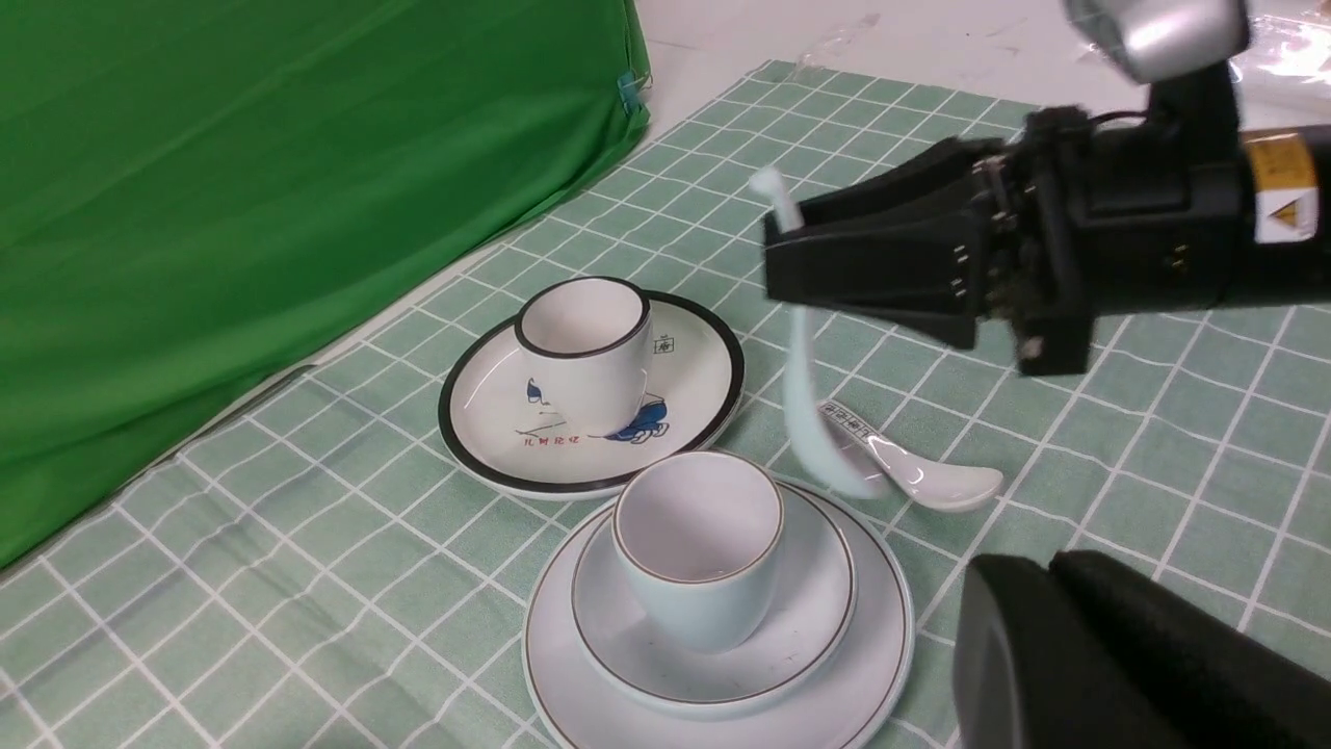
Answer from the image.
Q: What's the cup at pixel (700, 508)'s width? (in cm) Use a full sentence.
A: The physical width of the cup at pixel (700, 508) comes out to 6.7 cm.
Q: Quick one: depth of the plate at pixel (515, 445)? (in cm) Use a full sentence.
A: Looking through the camera, the plate at pixel (515, 445) is about 56.1 cm away.
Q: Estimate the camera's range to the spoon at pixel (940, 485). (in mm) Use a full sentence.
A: From the lens, the spoon at pixel (940, 485) is about 490 mm away.
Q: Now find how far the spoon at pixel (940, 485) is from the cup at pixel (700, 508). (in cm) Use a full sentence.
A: Going straight from the cup at pixel (700, 508) to the spoon at pixel (940, 485) covers 14.6 cm.
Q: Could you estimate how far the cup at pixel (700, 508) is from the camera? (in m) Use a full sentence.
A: In this image, the depth of the cup at pixel (700, 508) is roughly 0.419 m.
